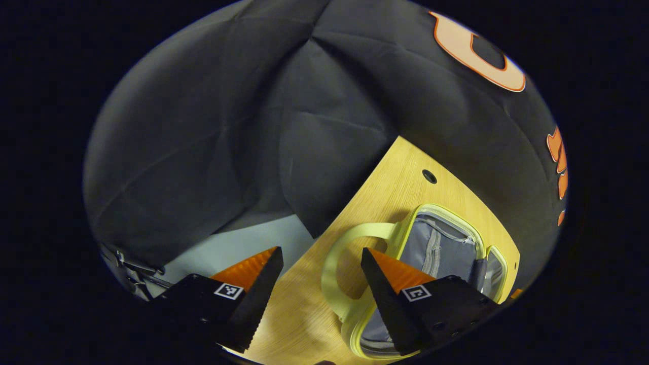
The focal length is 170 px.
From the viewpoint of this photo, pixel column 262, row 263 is 4.0 inches away.
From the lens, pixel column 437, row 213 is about 8.3 inches away.
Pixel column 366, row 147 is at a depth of 21.0 inches.
